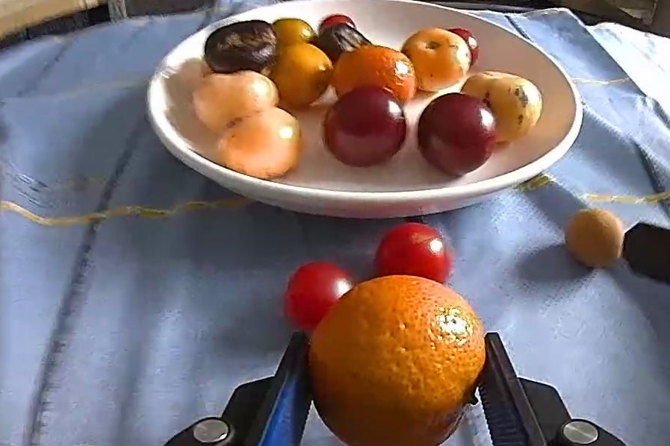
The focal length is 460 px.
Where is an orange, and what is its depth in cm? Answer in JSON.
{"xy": [396, 354], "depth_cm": 9.7}
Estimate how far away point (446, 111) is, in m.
0.21
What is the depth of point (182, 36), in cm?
37.9
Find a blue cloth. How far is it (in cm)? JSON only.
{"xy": [115, 300], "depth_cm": 16.9}
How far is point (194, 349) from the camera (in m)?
0.16
